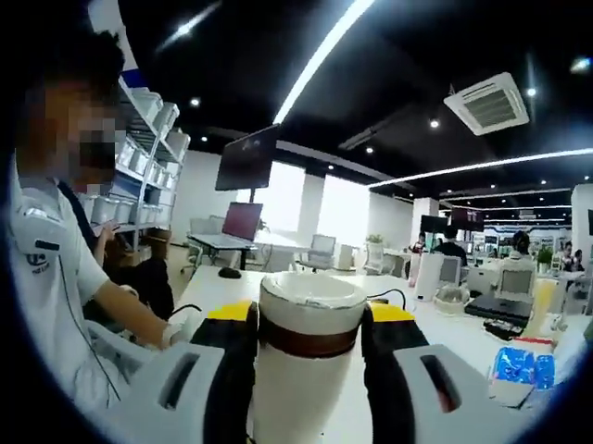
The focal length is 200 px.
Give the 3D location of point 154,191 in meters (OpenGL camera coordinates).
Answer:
(-2.334, 0.370, -2.307)

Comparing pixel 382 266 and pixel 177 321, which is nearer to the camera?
pixel 177 321

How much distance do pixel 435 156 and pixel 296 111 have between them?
300.0 centimetres

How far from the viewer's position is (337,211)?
5.41m

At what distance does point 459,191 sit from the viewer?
4.50 m

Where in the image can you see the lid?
(309, 309)

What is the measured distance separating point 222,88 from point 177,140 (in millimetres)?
1167

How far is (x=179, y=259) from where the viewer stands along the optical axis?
3.08m

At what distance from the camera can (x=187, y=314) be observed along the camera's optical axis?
362mm

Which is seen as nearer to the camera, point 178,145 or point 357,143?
point 178,145

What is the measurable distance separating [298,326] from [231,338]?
3.2 centimetres

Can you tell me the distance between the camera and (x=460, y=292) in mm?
581

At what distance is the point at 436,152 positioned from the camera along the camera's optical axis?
10.504ft

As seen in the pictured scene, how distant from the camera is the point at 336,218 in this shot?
5378 millimetres

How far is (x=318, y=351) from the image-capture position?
0.08 meters

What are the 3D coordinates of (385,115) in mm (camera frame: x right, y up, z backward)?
(1280, 1638, -2680)

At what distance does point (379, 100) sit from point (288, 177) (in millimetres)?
3096
